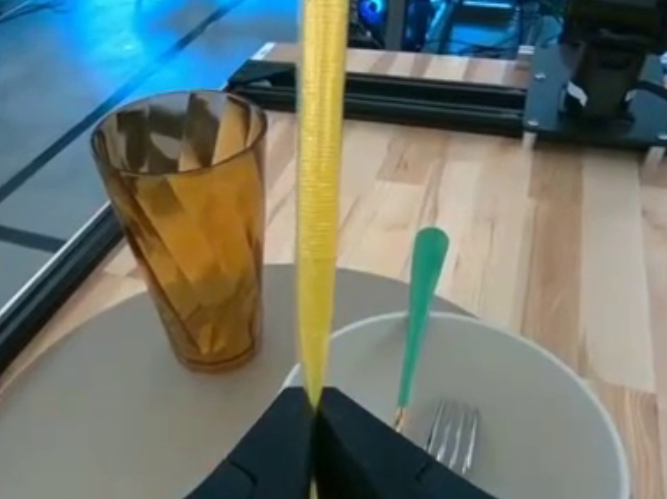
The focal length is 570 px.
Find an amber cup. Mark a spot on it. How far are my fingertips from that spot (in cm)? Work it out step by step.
Where the fingertips would meet: pixel (314, 417), depth ≈ 11.0 cm
Amber cup: pixel (180, 141), depth ≈ 33.0 cm
Forward = object depth − fingertip depth = 33.0 − 11.0 = 22.0 cm
Right of the fingertips ≈ -5.7 cm
Down from the fingertips ≈ -12.0 cm
Total distance = √(forward² + right² + down²) = √(22.0² + (-5.7)² + (-12.0)²) = 25.7 cm
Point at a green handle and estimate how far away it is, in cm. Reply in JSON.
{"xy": [431, 242], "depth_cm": 30.0}
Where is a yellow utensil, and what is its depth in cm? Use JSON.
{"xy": [318, 261], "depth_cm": 11.0}
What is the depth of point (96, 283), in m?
0.457
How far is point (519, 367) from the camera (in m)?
0.289
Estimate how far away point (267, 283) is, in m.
0.440
